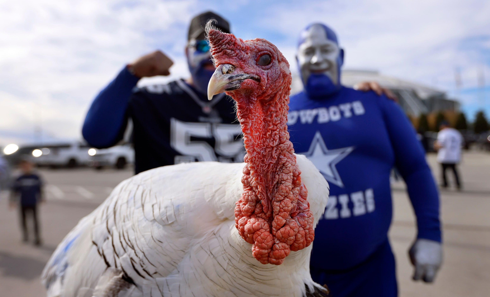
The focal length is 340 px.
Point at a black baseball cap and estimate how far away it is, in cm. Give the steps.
Pixel: (202, 24)
Opposite edges: (188, 28), (227, 20)
Size in pixels = √((227 − 188)² + (28 − 20)²) = 40 px
Real size ≈ 15.6 cm
Depth = focal length × real size ÷ size in pixels = 340 × 15.6 ÷ 40 = 132.6 cm
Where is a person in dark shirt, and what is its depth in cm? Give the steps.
Pixel: (172, 109)
Opposite edges: (84, 124), (385, 89)
Size in pixels = √((385 − 84)² + (124 − 89)²) = 303 px
Real size ≈ 115.2 cm
Depth = focal length × real size ÷ size in pixels = 340 × 115.2 ÷ 303 = 129.3 cm
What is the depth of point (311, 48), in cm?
127.3
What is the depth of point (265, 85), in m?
0.767
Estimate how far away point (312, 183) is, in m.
0.831
